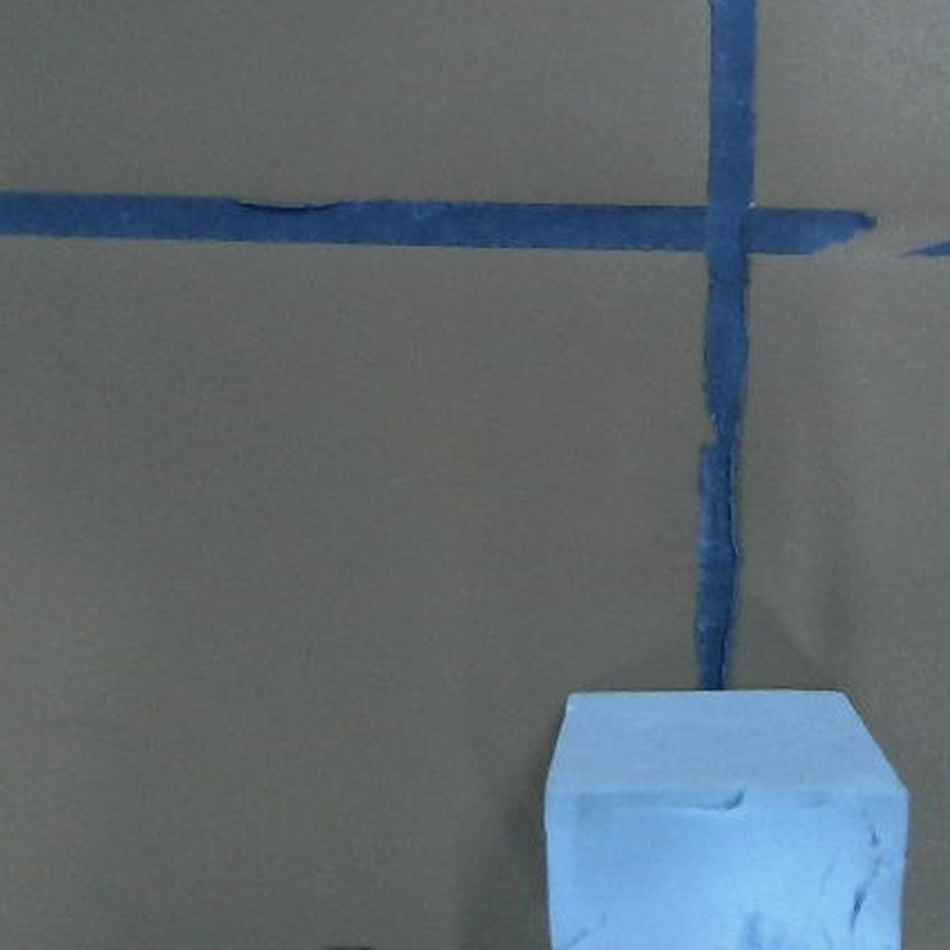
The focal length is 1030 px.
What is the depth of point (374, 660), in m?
0.23
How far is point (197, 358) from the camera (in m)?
0.23
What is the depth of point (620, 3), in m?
0.23
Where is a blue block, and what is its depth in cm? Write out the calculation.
Location: (723, 821)
Opposite edges: (546, 820), (906, 820)
Size in the image = 906 - 546 = 360 px
True size ≈ 5.7 cm
Depth = focal length * true size / size in the image = 1030 * 5.7 / 360 = 16.3 cm
